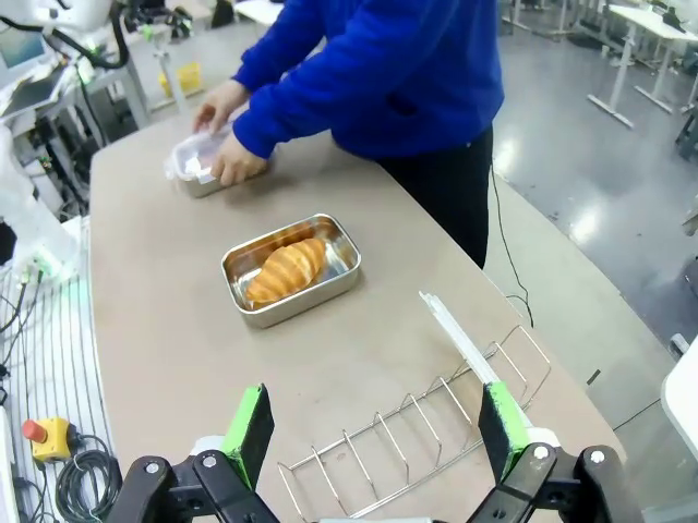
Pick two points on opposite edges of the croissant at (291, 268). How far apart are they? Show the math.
Physical span ≈ 12.6 cm
Endpoints: (247, 287), (325, 254)
Apparent span = √((325 − 247)² + (287 − 254)²) = 85 px
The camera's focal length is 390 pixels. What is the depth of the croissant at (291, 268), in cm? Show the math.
Distance from the camera = focal length × physical span / apparent span = 390 × 12.6 / 85 = 57.8 cm
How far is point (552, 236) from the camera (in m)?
1.772
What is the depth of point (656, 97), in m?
2.725
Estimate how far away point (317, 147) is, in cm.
80.1
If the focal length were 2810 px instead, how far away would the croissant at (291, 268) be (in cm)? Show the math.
Distance from the camera = focal length × physical span / apparent span = 2810 × 12.6 / 85 = 416.5 cm
